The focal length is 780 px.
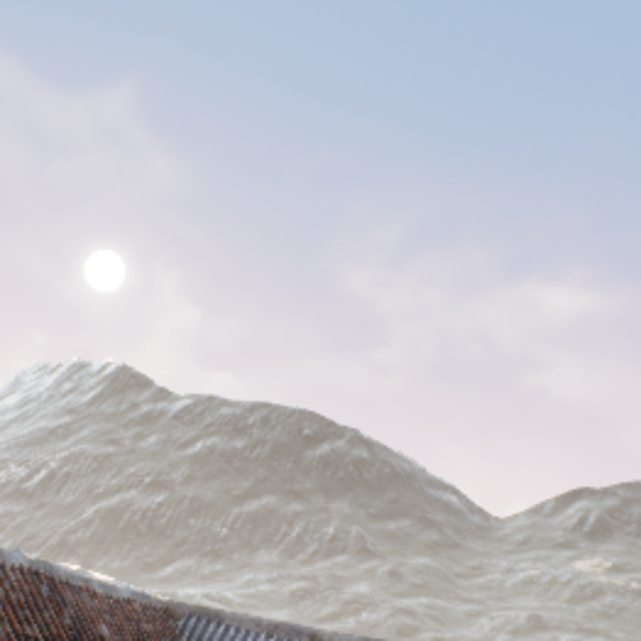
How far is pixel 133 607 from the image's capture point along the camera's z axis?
38.3 ft

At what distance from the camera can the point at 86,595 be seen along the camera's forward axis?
10.4 meters

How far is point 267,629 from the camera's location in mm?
12527

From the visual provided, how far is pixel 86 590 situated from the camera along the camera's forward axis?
10.6 m

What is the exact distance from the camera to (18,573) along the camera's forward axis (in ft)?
29.5
